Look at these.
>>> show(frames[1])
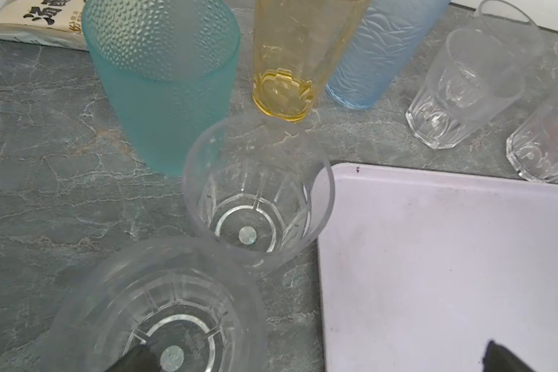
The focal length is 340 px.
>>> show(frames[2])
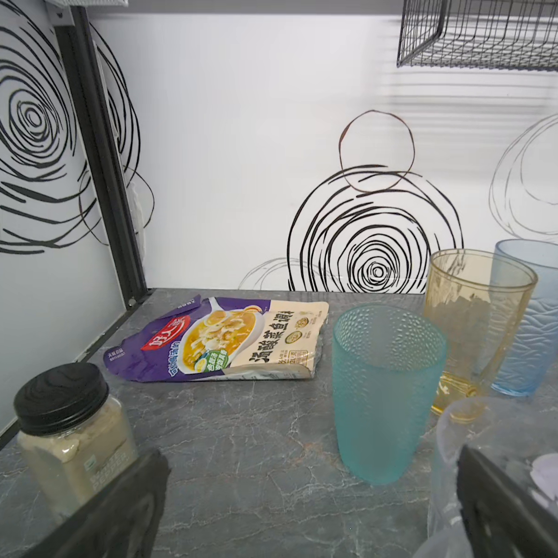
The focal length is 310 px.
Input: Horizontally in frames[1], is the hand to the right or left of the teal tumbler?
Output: right
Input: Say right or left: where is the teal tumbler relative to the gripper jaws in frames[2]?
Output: right
